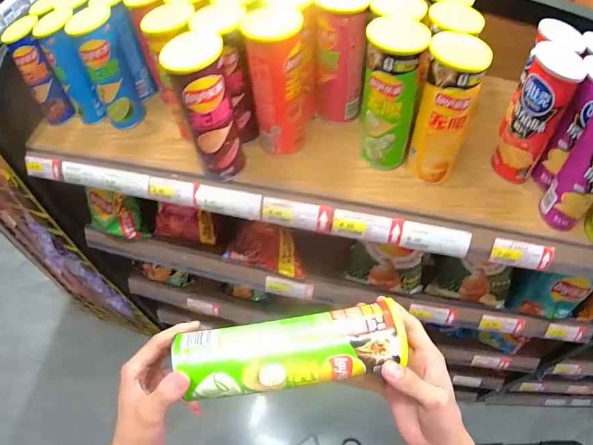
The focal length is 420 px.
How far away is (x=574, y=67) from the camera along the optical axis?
397 mm

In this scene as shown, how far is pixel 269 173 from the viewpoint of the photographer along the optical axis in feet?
1.922

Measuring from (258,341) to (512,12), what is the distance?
0.902 metres

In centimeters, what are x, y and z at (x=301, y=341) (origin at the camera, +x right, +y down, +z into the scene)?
(0.4, 10.2, 34.8)

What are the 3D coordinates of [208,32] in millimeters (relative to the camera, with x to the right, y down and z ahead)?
(-102, -214, 432)

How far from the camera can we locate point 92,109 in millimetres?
634

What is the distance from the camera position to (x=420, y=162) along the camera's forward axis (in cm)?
53.1

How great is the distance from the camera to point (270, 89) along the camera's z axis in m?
0.493

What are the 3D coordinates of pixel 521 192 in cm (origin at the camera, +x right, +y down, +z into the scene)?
(33.2, -4.3, 55.2)

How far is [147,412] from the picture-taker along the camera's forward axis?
1.087 ft

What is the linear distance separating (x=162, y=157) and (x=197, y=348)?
0.357 metres

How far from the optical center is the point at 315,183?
1.877 feet

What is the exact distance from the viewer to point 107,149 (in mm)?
634

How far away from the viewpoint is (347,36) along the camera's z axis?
0.484 metres

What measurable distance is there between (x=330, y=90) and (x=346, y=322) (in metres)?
0.358

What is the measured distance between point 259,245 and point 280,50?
0.392 metres

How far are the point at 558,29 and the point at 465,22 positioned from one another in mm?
143
